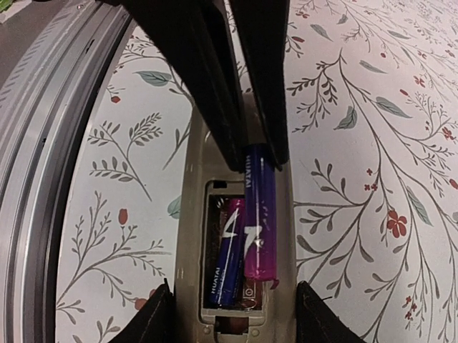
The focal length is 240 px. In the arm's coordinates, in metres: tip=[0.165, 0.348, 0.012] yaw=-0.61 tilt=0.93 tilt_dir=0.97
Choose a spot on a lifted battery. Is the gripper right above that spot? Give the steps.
Lifted battery: pixel (257, 214)
Going straight down, the gripper lands at: (233, 294)
Gap right in the picture ≈ 0.008 m
Gap up in the picture ≈ 0.024 m
Picture right, in the arm's axes = (cos(yaw), sin(yaw)) = (cos(-0.61), sin(-0.61)) = (0.820, -0.573)
Picture up, in the arm's axes = (-sin(yaw), cos(yaw)) = (0.573, 0.820)
Move = gap right × picture right + gap up × picture up = 0.008 × (0.820, -0.573) + 0.024 × (0.573, 0.820) = (0.020, 0.015) m
Target = tip + move = (0.165, 0.348) + (0.020, 0.015) = (0.185, 0.363) m
Distance to move = √(0.020² + 0.015²) = 0.025 m
Lined up (within 0.02 m)? 0.025 ≥ 0.02, so no
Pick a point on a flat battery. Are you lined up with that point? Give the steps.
Flat battery: pixel (225, 267)
Going straight down, the gripper lands at: (233, 294)
Gap right in the picture ≈ -0.002 m
Gap up in the picture ≈ 0.010 m
Picture right, in the arm's axes = (cos(yaw), sin(yaw)) = (cos(-0.61), sin(-0.61)) = (0.820, -0.573)
Picture up, in the arm's axes = (-sin(yaw), cos(yaw)) = (0.573, 0.820)
Move = gap right × picture right + gap up × picture up = -0.002 × (0.820, -0.573) + 0.010 × (0.573, 0.820) = (0.004, 0.009) m
Target = tip + move = (0.165, 0.348) + (0.004, 0.009) = (0.169, 0.357) m
Distance to move = √(0.004² + 0.009²) = 0.010 m
Lined up (within 0.02 m)? 0.010 < 0.02, so yes
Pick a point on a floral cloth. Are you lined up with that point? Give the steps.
Floral cloth: pixel (358, 179)
Going straight down, the gripper lands at: (233, 294)
Gap right in the picture ≈ 0.071 m
Gap up in the picture ≈ 0.056 m
Picture right, in the arm's axes = (cos(yaw), sin(yaw)) = (cos(-0.61), sin(-0.61)) = (0.820, -0.573)
Picture up, in the arm's axes = (-sin(yaw), cos(yaw)) = (0.573, 0.820)
Move = gap right × picture right + gap up × picture up = 0.071 × (0.820, -0.573) + 0.056 × (0.573, 0.820) = (0.090, 0.005) m
Target = tip + move = (0.165, 0.348) + (0.090, 0.005) = (0.255, 0.353) m
Distance to move = √(0.090² + 0.005²) = 0.090 m
Lined up (within 0.02 m)? 0.090 ≥ 0.02, so no
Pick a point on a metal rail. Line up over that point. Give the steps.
Metal rail: pixel (43, 143)
Going straight down, the gripper lands at: (233, 294)
Gap right in the picture ≈ -0.136 m
Gap up in the picture ≈ 0.088 m
Picture right, in the arm's axes = (cos(yaw), sin(yaw)) = (cos(-0.61), sin(-0.61)) = (0.820, -0.573)
Picture up, in the arm's axes = (-sin(yaw), cos(yaw)) = (0.573, 0.820)
Move = gap right × picture right + gap up × picture up = -0.136 × (0.820, -0.573) + 0.088 × (0.573, 0.820) = (-0.061, 0.150) m
Target = tip + move = (0.165, 0.348) + (-0.061, 0.150) = (0.104, 0.498) m
Distance to move = √((-0.061)² + 0.150²) = 0.162 m
Lined up before the move (within 0.02 m)? 0.162 ≥ 0.02, so no
